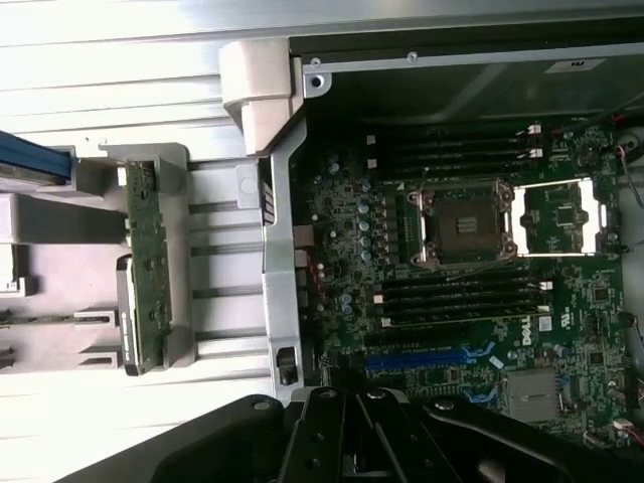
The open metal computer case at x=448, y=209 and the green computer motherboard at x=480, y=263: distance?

2.2 inches

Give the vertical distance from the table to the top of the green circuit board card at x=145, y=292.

3.3 inches

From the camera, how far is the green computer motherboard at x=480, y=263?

13.9 inches

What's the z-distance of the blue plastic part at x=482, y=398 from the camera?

13.8 inches

